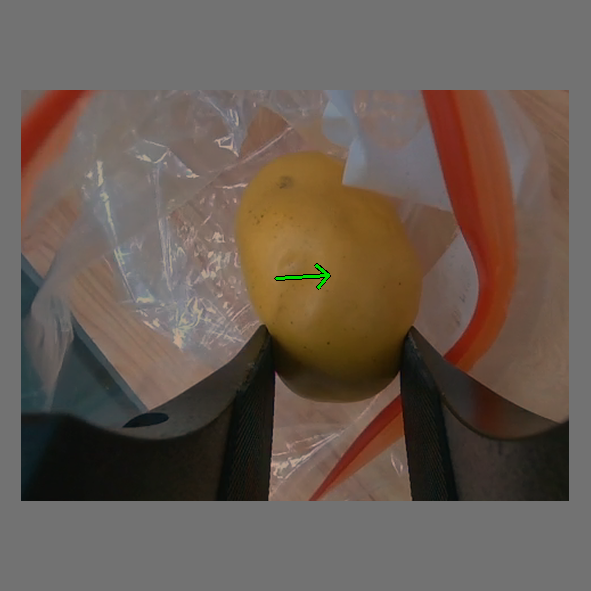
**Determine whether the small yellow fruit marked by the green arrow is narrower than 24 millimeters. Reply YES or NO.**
NO

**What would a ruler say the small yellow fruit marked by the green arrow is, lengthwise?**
79 millimeters

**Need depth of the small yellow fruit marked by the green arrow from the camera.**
120 millimeters

